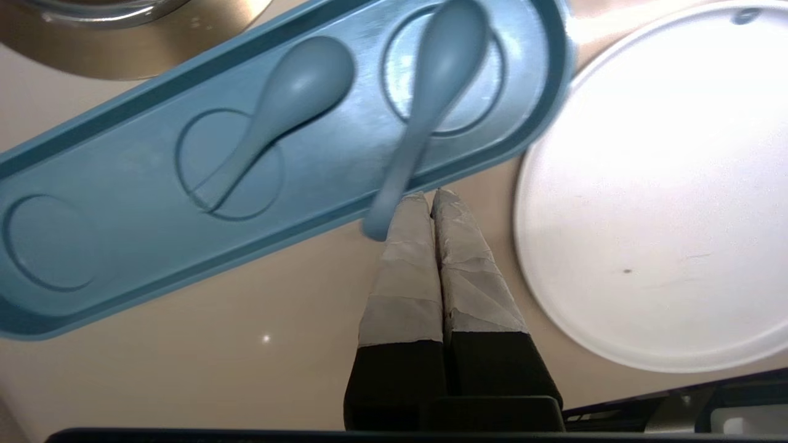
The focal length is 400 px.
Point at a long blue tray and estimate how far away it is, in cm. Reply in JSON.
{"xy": [111, 239], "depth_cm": 27.6}
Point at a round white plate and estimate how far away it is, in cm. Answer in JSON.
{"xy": [652, 202], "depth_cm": 27.2}
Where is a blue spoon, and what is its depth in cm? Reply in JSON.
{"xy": [452, 50], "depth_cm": 21.1}
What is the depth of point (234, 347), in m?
0.322
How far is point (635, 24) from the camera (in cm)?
24.3
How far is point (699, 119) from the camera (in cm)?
25.7
